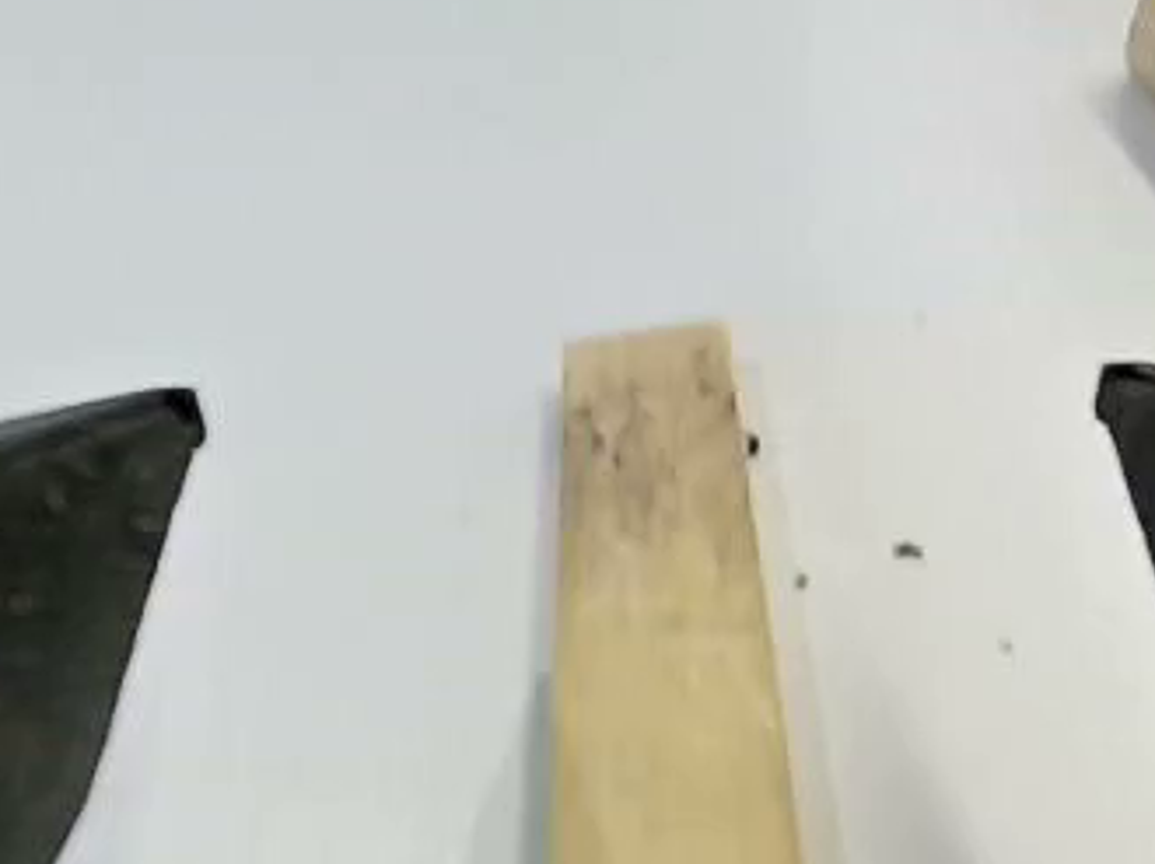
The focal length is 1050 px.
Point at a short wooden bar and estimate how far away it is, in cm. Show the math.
Location: (684, 834)
Edges: (554, 734), (789, 734)
Size in the image = 789 − 554 = 235 px
True size ≈ 2.7 cm
Depth = focal length × true size / size in the image = 1050 × 2.7 / 235 = 12.1 cm
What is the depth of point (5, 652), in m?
0.070
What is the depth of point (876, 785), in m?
0.135
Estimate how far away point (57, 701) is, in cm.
7.5
